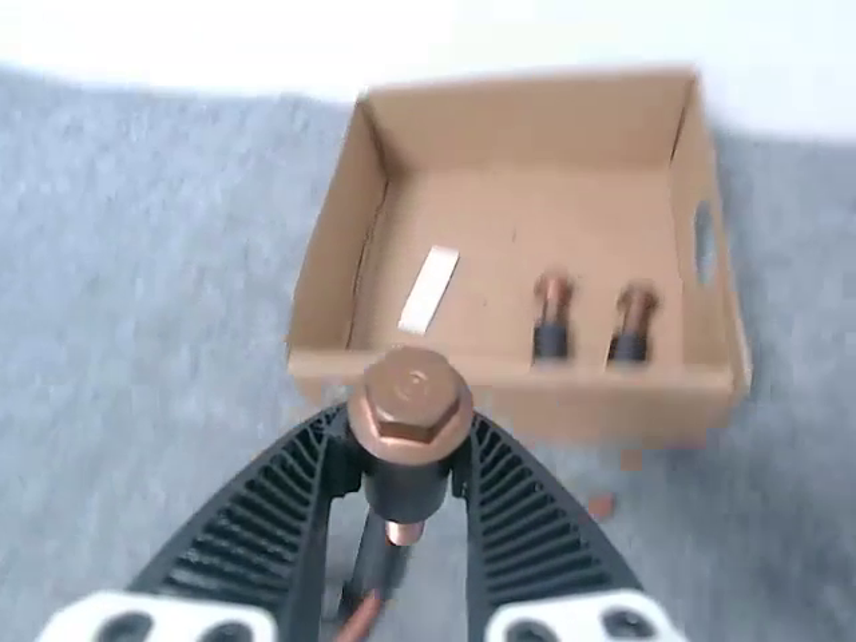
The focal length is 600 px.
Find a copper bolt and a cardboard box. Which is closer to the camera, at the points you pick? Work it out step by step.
Copper bolt: at (411, 401), depth ≈ 10.9 cm
Cardboard box: at (581, 173), depth ≈ 38.7 cm
Comparison: 10.9 < 38.7
Closer to the camera: copper bolt
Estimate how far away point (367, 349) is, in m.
0.34
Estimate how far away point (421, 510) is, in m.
0.13
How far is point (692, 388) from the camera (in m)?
0.23
